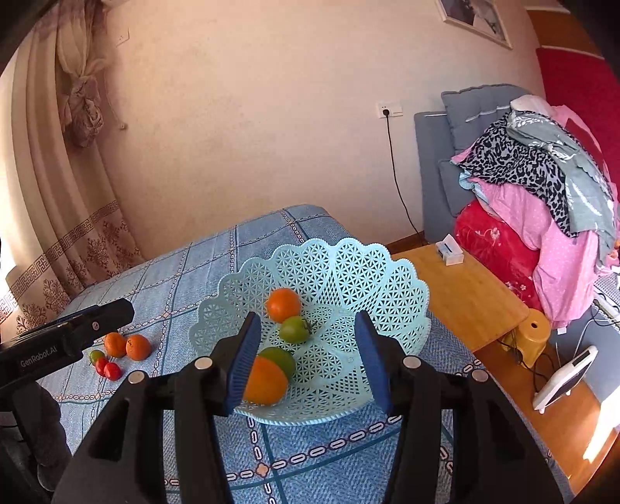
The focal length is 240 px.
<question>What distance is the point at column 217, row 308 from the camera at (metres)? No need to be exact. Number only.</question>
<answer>0.24</answer>
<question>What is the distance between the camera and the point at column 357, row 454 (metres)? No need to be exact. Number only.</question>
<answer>0.12</answer>
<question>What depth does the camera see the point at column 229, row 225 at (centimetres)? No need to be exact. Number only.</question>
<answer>120</answer>
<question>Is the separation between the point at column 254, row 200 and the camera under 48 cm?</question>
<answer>no</answer>
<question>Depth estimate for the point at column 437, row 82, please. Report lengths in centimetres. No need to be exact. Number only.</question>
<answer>106</answer>
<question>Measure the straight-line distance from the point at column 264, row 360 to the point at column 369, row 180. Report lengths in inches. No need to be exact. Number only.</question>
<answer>51</answer>
